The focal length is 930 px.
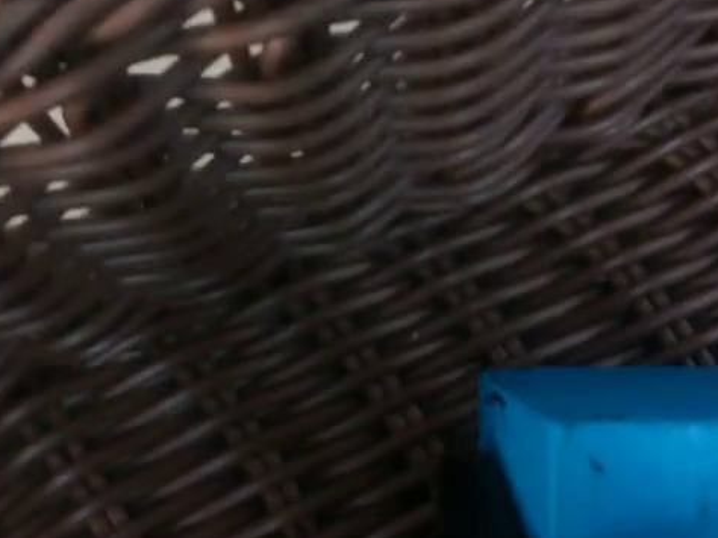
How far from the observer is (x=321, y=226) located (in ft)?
0.472

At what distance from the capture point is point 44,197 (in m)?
0.113

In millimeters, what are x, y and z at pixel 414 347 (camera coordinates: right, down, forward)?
(9, 12, 145)

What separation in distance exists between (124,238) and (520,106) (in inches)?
2.43

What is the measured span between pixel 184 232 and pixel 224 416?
29mm

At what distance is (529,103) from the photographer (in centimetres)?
14.2

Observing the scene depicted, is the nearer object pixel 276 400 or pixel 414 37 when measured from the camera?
pixel 414 37

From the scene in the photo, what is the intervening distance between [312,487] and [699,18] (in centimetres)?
9.2

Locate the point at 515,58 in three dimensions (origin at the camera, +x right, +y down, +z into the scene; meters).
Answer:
(0.022, -0.030, 0.132)

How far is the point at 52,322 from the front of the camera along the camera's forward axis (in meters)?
0.135

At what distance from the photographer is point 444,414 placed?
5.64 inches

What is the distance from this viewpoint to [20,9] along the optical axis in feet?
0.306

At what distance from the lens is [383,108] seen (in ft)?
0.419

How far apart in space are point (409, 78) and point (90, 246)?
4.9cm

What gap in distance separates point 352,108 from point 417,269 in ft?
0.108

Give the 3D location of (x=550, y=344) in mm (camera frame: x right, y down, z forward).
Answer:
(30, 12, 147)

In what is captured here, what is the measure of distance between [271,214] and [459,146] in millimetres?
30

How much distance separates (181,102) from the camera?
11.1cm

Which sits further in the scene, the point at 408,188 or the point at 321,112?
the point at 408,188

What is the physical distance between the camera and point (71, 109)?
10.3 centimetres

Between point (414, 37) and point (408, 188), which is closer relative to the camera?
point (414, 37)
